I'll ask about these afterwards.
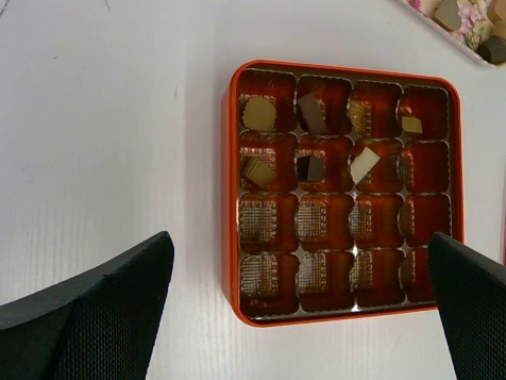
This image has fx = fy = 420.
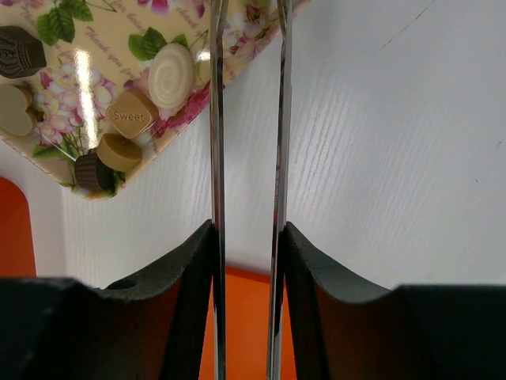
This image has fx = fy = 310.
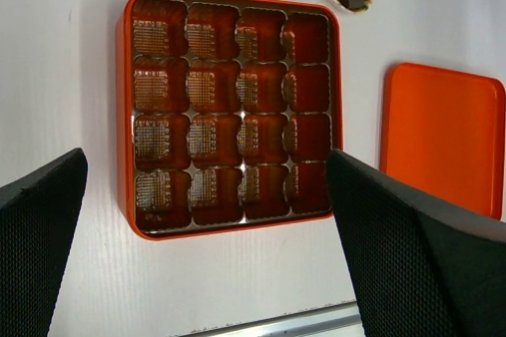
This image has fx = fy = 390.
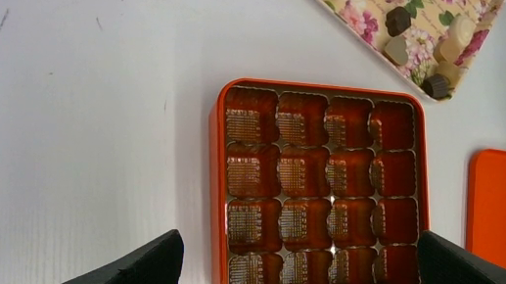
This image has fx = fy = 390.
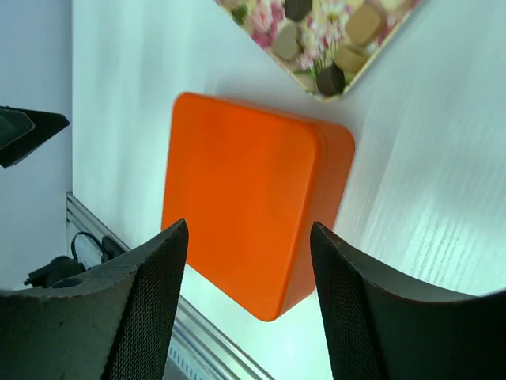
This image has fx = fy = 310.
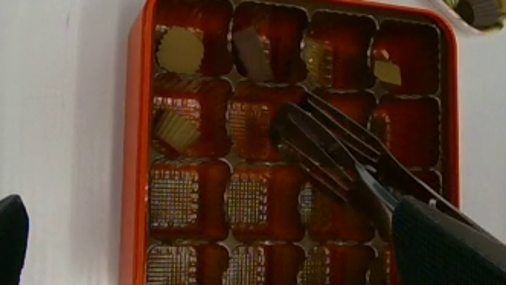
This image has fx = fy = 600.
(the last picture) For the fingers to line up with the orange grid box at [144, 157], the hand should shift 3cm left.
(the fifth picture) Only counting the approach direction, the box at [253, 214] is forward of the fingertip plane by 8cm.
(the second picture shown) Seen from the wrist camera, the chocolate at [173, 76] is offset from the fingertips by 4cm left.
